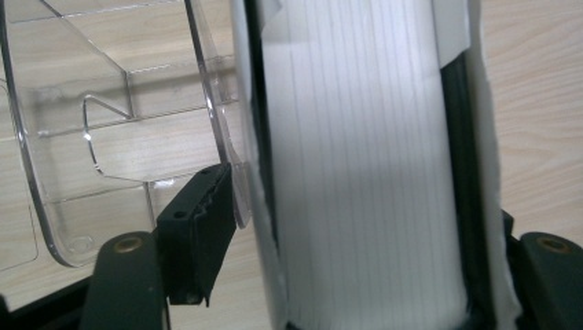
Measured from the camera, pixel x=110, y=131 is 24 cm away.
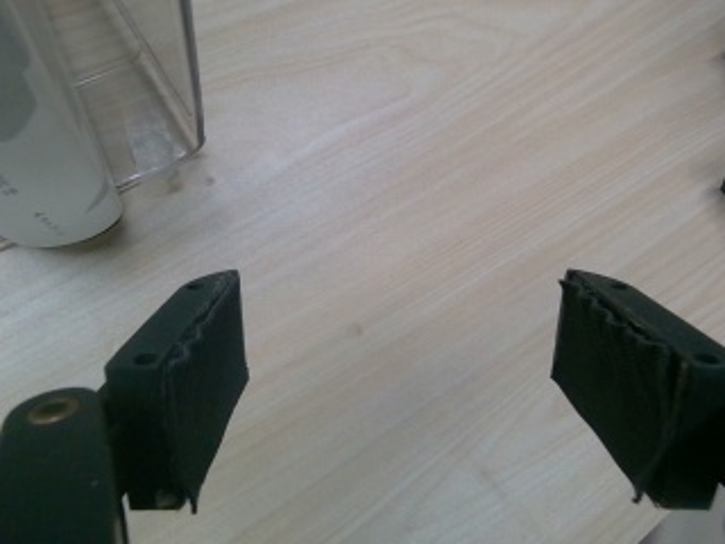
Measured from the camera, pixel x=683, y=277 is 26 cm away.
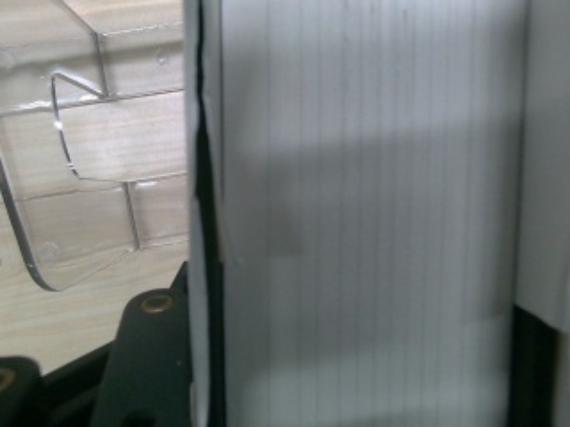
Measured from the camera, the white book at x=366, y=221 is 6 cm away.
